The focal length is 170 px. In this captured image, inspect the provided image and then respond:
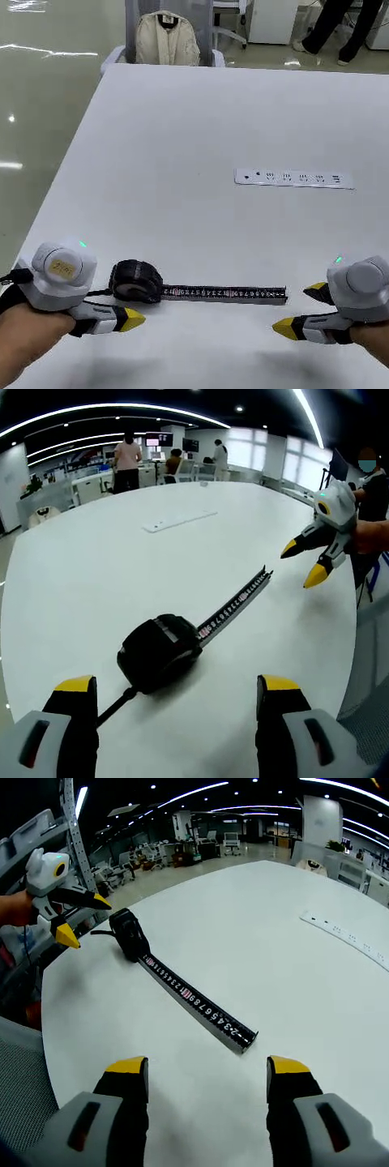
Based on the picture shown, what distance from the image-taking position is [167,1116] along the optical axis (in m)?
0.13

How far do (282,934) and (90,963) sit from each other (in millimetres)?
408

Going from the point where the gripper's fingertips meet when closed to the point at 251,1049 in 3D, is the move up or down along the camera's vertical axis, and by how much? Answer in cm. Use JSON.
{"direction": "down", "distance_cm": 2.0}

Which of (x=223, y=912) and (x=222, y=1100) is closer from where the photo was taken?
(x=222, y=1100)

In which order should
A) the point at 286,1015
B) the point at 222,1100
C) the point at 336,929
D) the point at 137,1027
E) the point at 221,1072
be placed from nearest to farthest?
the point at 222,1100, the point at 221,1072, the point at 286,1015, the point at 137,1027, the point at 336,929

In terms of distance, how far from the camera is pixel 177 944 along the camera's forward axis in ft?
1.04

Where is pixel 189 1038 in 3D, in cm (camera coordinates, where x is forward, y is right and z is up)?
(19.1, -0.7, -7.7)

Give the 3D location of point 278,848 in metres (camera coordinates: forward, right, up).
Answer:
(4.393, 2.835, 4.463)

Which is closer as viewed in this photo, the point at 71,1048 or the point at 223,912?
the point at 71,1048

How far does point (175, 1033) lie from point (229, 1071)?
0.256ft

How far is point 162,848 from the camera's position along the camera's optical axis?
3834mm

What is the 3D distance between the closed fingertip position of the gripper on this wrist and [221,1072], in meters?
0.05

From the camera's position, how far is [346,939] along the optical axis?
0.26 m

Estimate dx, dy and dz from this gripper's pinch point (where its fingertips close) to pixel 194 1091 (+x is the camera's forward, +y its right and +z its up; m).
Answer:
(0.025, -0.017, -0.057)

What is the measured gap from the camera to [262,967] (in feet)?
0.81

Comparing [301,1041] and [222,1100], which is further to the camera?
[301,1041]

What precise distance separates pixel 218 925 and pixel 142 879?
417.8cm

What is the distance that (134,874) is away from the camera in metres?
3.79

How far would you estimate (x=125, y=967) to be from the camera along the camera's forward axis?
0.30m

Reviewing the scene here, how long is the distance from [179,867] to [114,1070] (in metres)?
4.67

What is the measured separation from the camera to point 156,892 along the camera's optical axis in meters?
2.75

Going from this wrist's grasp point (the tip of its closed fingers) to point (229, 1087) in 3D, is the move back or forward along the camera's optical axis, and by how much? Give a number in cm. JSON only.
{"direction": "forward", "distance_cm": 2.2}

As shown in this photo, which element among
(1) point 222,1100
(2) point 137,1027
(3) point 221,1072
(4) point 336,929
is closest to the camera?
(1) point 222,1100

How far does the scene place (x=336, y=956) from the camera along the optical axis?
0.23 m

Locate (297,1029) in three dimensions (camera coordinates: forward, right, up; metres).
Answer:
(0.171, 0.123, -0.068)

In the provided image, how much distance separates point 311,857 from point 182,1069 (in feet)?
5.46

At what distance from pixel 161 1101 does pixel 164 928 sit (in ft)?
1.06
